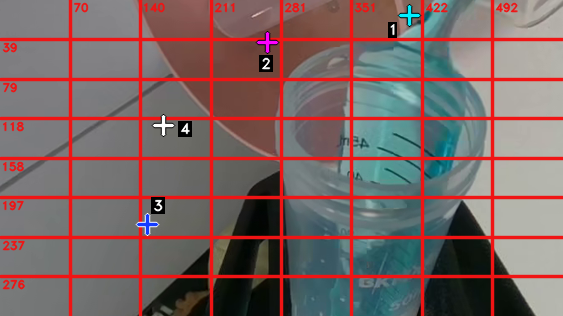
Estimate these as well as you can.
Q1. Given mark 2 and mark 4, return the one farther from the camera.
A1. Mark 4

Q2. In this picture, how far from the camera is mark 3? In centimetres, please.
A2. ~56.5 centimeters

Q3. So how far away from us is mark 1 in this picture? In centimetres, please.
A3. ~17.7 centimeters

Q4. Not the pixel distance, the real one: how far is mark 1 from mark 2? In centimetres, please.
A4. ~13.0 centimeters

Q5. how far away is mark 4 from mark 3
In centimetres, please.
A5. ~13.0 centimeters

